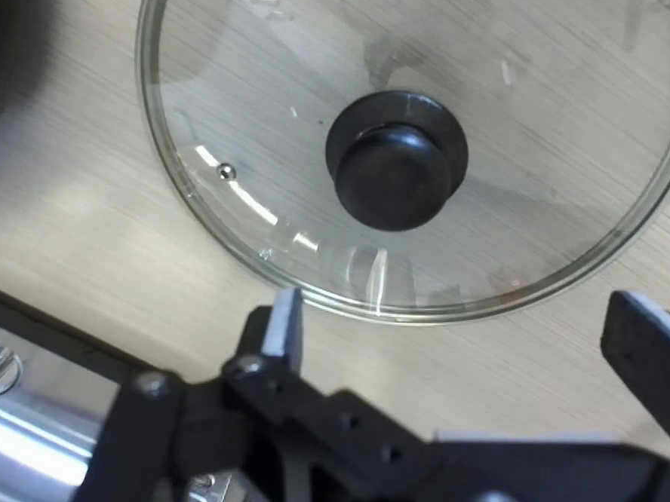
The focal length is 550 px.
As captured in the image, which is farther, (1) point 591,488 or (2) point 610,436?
(2) point 610,436

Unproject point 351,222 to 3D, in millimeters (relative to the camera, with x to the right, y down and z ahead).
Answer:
(9, -16, 308)

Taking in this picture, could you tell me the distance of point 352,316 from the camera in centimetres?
33.2

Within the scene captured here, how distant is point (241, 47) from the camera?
0.839 ft

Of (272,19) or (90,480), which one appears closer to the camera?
(90,480)

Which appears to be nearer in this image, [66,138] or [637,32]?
[637,32]

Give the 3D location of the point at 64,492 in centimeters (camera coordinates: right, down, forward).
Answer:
(-16.0, 14.3, 33.4)

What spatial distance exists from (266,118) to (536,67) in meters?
0.128

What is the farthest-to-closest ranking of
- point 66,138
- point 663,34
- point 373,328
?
point 373,328
point 66,138
point 663,34

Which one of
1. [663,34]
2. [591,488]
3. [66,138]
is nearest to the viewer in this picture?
[591,488]

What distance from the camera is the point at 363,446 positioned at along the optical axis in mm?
86

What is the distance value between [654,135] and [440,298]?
0.457 ft

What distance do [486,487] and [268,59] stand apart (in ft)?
0.738

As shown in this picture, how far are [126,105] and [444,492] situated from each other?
266 mm

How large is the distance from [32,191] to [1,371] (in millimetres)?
111

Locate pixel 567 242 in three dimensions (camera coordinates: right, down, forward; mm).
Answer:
(125, -5, 293)

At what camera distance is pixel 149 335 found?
39.1 centimetres

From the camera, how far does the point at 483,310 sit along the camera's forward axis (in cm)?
31.7

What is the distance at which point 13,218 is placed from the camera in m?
0.342

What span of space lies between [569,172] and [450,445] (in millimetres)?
212

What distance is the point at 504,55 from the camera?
238 millimetres

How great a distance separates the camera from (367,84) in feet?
0.843

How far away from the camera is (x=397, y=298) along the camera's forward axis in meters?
0.325
